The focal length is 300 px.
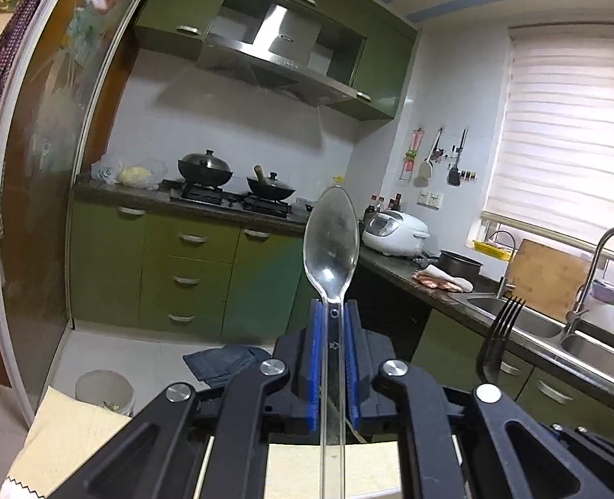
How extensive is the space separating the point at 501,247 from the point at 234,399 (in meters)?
1.54

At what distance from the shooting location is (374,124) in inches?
81.00

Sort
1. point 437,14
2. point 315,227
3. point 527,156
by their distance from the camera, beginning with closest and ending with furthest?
point 315,227 → point 527,156 → point 437,14

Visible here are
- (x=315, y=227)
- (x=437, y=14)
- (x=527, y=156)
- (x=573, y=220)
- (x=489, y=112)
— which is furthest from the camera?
(x=437, y=14)

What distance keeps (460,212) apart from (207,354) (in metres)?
1.59

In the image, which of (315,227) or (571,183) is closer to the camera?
(315,227)

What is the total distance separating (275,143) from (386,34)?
111.6 cm

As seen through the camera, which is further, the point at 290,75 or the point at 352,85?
the point at 352,85

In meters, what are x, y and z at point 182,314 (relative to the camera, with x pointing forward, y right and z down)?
(1.498, -0.675, 0.352)

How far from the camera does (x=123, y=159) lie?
5.144 feet

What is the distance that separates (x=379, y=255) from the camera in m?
1.36

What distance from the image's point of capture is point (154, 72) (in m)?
1.49

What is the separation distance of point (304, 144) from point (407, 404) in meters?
2.17

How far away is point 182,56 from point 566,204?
2.29m

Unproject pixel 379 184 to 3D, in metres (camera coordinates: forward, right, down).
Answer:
(1.940, 0.479, -0.434)

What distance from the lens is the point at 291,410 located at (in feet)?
0.22

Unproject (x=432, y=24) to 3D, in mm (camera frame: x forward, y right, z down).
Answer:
(1568, 867, -1616)

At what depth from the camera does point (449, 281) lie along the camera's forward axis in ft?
3.24

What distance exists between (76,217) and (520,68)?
8.092ft

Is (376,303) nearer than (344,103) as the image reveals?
Yes

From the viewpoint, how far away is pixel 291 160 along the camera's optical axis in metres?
2.07

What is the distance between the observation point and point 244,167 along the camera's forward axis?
6.355 ft

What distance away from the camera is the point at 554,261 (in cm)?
97.4
